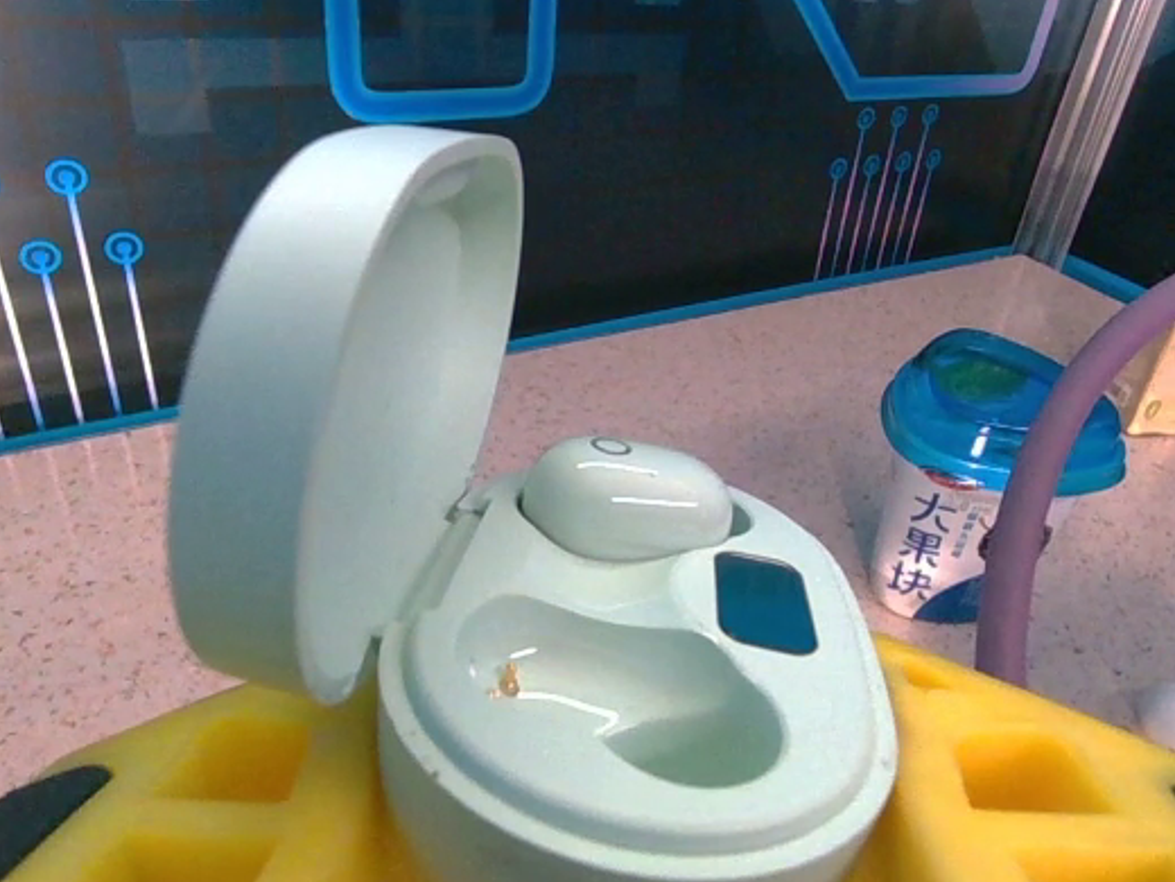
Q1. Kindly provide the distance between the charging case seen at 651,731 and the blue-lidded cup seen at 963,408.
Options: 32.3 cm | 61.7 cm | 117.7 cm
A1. 32.3 cm

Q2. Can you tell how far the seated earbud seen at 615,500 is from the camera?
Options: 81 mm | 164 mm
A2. 81 mm

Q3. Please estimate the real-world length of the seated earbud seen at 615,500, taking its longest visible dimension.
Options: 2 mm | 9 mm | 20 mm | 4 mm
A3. 20 mm

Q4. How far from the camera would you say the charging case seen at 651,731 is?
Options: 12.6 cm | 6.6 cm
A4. 6.6 cm

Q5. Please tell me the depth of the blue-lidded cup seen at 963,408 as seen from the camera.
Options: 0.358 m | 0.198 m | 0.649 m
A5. 0.358 m

